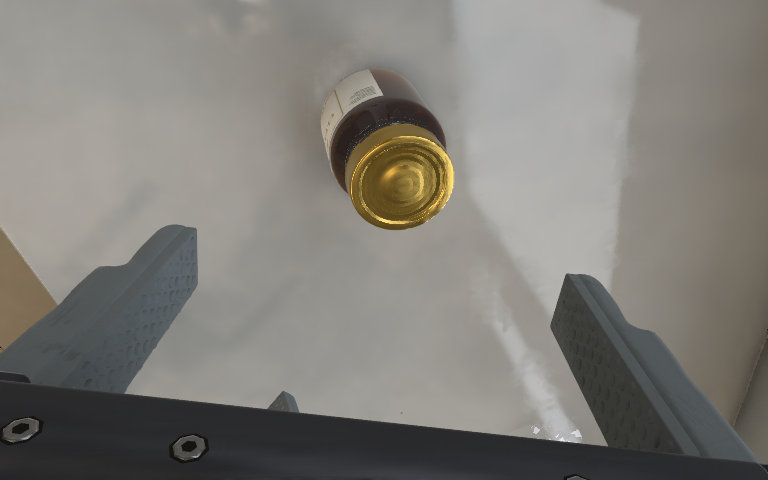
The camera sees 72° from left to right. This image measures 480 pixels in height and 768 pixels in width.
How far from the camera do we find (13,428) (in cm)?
6.6

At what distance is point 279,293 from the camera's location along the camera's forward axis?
43.5 cm

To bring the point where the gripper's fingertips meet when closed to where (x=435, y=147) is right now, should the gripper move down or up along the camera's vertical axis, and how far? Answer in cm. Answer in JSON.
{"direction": "up", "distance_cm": 6.0}

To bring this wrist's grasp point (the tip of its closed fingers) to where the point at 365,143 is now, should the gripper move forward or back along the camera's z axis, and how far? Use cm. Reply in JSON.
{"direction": "forward", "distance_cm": 11.2}

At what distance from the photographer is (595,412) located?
0.132m

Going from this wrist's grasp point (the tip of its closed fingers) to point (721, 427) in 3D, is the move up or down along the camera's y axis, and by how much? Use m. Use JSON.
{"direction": "down", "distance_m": 0.025}

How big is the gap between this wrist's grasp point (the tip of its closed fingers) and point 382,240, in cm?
26.1

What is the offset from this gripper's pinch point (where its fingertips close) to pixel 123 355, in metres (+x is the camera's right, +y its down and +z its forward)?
(-0.055, 0.013, -0.049)

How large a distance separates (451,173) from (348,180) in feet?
0.181

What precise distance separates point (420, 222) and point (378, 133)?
0.056 m

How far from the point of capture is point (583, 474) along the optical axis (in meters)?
0.071

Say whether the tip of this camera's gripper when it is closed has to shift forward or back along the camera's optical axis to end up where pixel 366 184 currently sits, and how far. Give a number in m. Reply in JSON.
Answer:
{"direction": "forward", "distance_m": 0.117}

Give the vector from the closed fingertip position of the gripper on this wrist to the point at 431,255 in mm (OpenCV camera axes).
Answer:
(41, 1, 279)

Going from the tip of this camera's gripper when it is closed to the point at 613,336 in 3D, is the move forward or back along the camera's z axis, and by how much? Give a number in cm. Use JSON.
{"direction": "back", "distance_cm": 3.3}

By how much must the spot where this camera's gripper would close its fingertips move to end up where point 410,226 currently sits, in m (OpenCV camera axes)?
(0.016, -0.020, 0.136)

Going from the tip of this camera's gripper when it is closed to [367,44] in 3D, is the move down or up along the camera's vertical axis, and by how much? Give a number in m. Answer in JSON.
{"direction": "up", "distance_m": 0.136}

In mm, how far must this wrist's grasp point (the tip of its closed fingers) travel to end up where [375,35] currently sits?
221

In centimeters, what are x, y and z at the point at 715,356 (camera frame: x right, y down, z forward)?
(37.8, 13.3, 60.6)

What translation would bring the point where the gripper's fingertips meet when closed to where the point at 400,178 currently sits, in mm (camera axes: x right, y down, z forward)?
(10, -44, 118)

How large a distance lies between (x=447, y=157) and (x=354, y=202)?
5.5 centimetres
